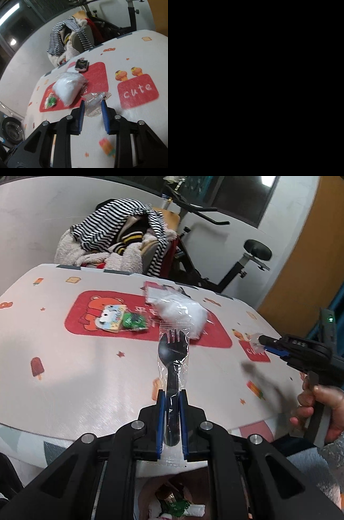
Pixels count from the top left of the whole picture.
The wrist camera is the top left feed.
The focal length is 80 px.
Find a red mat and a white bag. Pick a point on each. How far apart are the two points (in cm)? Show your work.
Red mat: at (99, 76), depth ≈ 26.0 cm
White bag: at (68, 87), depth ≈ 22.6 cm
Offset in the image plane ≈ 10.0 cm
Depth offset = 26.0 - 22.6 = 3.4 cm
Distance = √(offset in the image plane² + depth offset²) = √(10.0² + 3.4²) = 10.6 cm
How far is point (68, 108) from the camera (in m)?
0.241
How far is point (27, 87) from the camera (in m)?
0.878
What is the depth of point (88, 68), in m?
0.320
